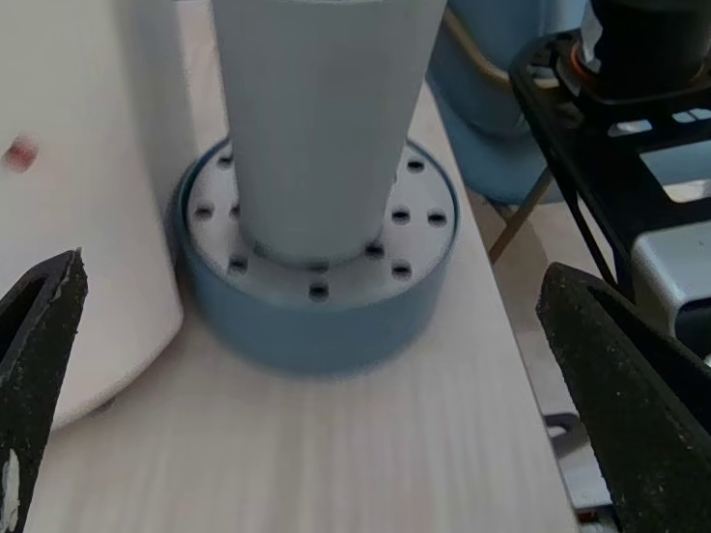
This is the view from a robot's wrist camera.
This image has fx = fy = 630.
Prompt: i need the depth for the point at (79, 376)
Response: 8.7 inches

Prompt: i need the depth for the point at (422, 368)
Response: 11.1 inches

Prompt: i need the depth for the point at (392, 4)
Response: 6.7 inches

